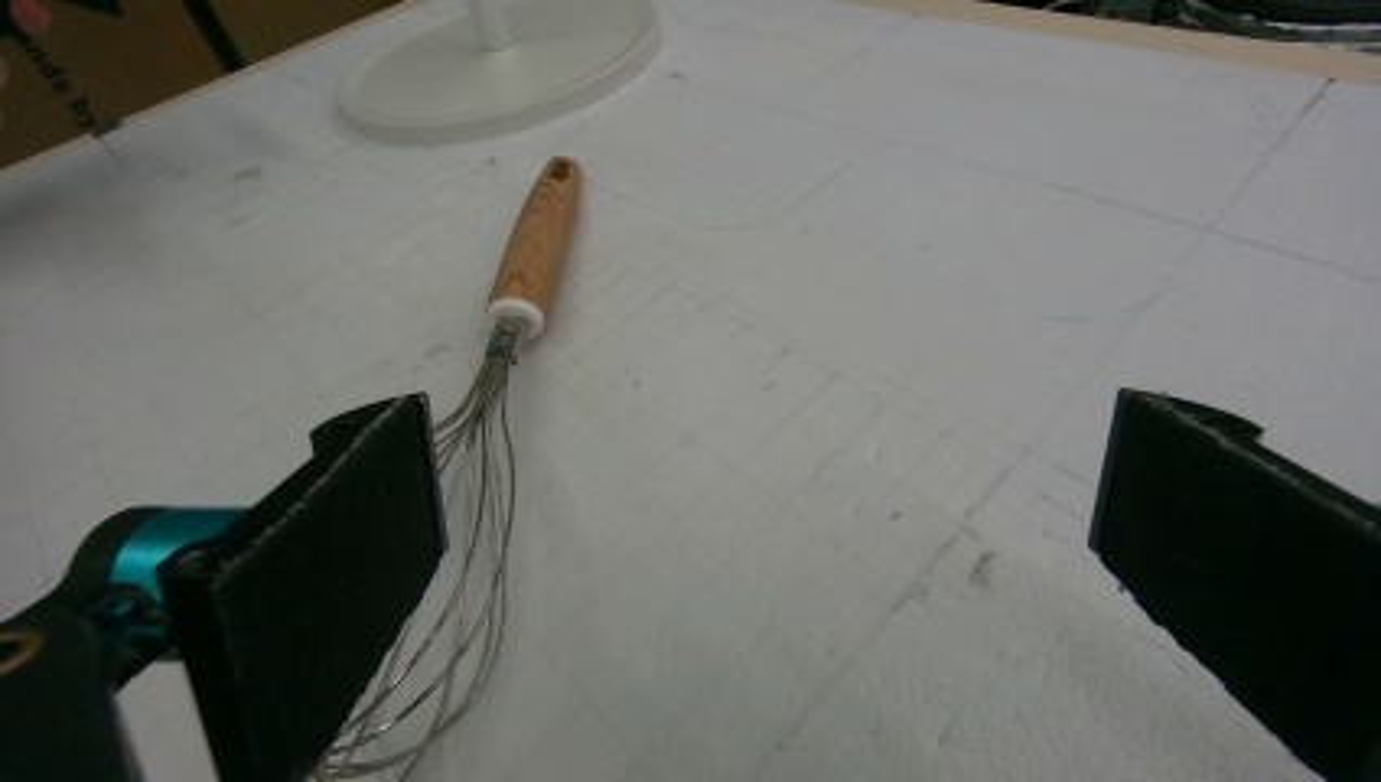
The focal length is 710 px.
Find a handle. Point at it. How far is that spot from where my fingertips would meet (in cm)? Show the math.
Where the fingertips would meet: at (745, 431), depth ≈ 11.2 cm
Handle: at (539, 242), depth ≈ 27.0 cm
Forward = object depth − fingertip depth = 27.0 − 11.2 = 15.8 cm
Right of the fingertips ≈ -6.6 cm
Down from the fingertips ≈ -6.3 cm
Total distance = √(forward² + right² + down²) = √(15.8² + (-6.6)² + (-6.3)²) = 18.2 cm
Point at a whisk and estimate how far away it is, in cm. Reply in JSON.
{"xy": [434, 676], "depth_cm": 17.0}
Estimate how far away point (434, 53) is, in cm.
46.6
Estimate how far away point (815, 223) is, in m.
0.28
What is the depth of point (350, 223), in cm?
34.0
